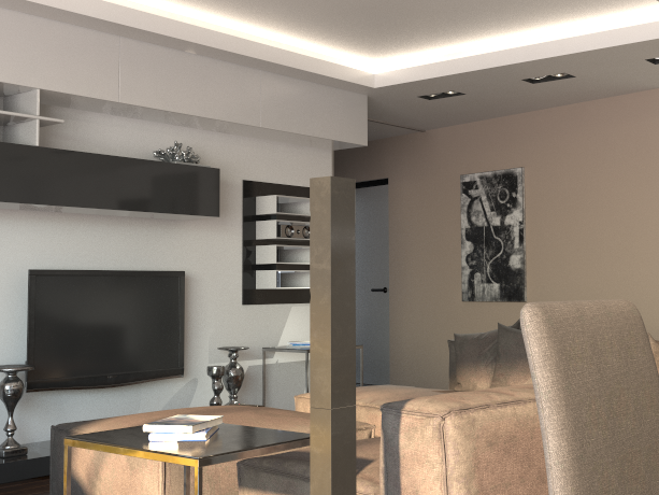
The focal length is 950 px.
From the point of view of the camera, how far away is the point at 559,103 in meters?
7.69

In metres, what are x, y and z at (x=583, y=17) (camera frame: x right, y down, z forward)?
(1.61, -1.46, 5.85)

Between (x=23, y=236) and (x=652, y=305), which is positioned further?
(x=652, y=305)

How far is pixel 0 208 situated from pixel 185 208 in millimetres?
1082

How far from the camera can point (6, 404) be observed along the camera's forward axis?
5275mm

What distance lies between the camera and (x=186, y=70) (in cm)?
611

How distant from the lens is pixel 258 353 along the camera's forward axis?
23.0 ft

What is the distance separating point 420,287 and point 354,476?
6726mm

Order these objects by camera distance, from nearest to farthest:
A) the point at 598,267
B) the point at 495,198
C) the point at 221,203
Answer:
the point at 221,203, the point at 598,267, the point at 495,198

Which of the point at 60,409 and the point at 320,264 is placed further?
the point at 60,409

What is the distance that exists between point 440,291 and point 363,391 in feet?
12.1

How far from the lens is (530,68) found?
6441 mm

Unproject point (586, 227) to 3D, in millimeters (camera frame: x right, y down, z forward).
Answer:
(2094, -161, 7558)

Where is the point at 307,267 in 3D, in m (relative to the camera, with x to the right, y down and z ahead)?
(-0.16, 0.15, 7.41)

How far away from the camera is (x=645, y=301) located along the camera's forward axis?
7104 mm

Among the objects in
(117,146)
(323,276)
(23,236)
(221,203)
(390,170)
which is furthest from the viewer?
(390,170)

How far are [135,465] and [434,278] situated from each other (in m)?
5.49

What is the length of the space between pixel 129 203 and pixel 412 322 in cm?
407

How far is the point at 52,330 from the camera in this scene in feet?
18.6

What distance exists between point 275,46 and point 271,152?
0.91 metres

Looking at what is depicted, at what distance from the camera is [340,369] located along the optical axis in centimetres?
239

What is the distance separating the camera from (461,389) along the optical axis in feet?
16.6

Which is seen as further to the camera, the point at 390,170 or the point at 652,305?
the point at 390,170
